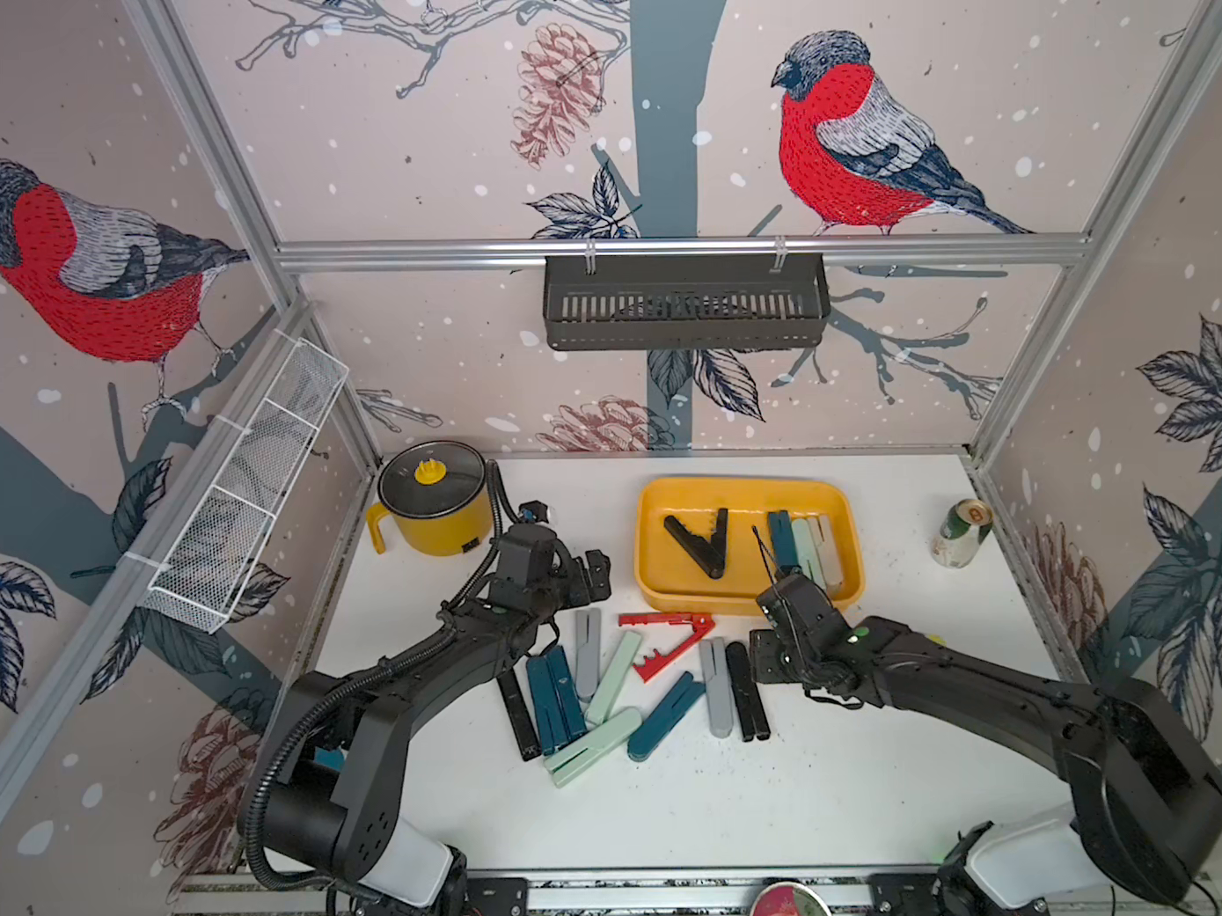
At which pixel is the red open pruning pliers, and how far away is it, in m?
(652, 666), 0.942 m
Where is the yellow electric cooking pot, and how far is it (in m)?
(435, 493), 1.015 m
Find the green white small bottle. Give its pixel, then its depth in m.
(966, 524), 0.987 m
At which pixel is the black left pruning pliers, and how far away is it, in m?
(528, 745), 0.858 m
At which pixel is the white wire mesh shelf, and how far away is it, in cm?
(208, 562), 80.9 cm
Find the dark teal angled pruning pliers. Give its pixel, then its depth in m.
(684, 696), 0.902 m
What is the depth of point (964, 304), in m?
1.039
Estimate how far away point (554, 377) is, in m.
1.146
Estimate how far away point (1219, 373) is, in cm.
71.3
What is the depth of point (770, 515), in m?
1.129
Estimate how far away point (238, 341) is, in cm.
90.8
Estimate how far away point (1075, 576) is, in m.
0.998
